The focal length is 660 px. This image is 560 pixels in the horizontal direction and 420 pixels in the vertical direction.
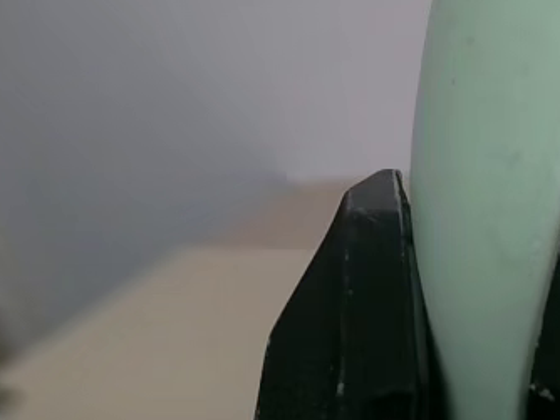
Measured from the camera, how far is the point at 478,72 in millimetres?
58

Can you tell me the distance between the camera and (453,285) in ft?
0.201

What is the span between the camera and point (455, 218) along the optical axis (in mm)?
60

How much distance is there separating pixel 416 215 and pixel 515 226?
14mm

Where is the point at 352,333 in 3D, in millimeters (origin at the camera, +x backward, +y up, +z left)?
(-61, -11, -7)

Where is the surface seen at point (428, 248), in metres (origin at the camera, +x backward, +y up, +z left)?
(-0.065, -0.004, -0.015)

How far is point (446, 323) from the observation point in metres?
0.062

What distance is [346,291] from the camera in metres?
0.065

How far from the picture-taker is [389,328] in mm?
61

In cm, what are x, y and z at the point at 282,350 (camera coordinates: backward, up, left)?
(-6.3, -1.3, 0.0)

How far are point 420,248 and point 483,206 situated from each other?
0.011 meters

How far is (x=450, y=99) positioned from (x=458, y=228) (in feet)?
0.040

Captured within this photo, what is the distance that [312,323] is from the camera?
2.52 inches

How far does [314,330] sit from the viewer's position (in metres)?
0.063

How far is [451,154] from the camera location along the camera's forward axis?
2.36 inches

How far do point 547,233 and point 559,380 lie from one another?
1.4 cm
